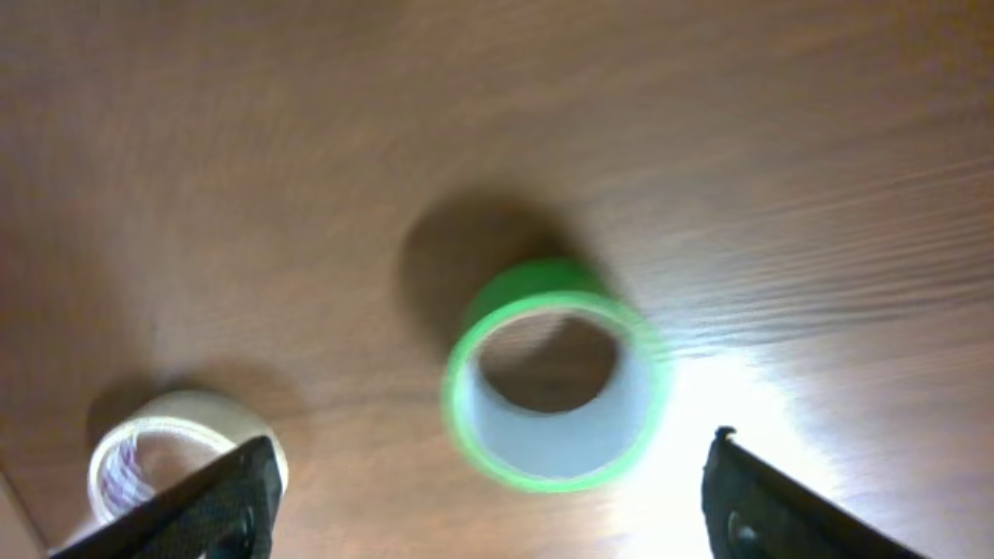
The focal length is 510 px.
### In what sideways direction, relative to this photo, does the green roll located at <555, 387> have to be moved to line up with the gripper?
left

### Relative to the green roll located at <555, 387>, which way is the white roll located at <156, 451> in the photo: right or left?
left

### Would the fingertips undershoot the white roll located at <156, 451> if the gripper advanced 11 inches? Answer yes or no.
no

